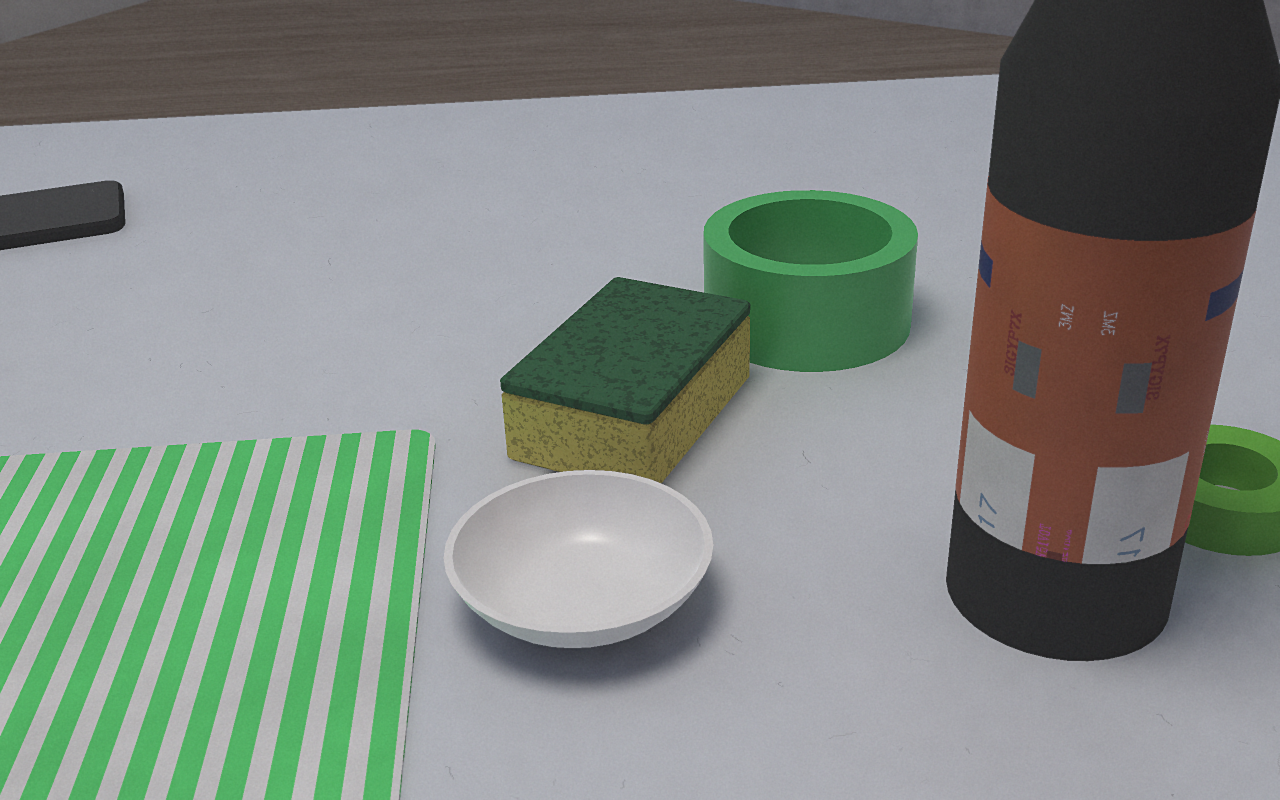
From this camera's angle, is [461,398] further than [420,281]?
No

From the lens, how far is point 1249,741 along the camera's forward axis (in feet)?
1.360

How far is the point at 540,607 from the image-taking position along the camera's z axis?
0.473m

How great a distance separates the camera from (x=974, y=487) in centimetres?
44.4

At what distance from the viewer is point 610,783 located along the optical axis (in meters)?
0.408

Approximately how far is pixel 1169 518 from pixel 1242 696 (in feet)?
0.205

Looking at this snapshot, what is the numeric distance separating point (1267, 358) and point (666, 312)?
0.274 metres

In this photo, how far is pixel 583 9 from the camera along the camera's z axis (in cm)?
399.9

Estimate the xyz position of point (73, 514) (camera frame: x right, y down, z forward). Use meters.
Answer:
(-0.222, 0.045, 0.535)

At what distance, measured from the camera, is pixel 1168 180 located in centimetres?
36.2

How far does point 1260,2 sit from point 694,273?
0.378 meters

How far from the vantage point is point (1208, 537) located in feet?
1.620

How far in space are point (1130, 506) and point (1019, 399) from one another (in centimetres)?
4.8

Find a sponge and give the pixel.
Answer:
(627,380)

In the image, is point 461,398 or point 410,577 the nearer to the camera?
point 410,577

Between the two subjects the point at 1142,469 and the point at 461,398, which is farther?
the point at 461,398

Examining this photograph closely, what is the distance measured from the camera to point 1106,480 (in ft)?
1.349

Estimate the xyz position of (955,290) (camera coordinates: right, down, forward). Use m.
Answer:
(0.159, -0.055, 0.685)
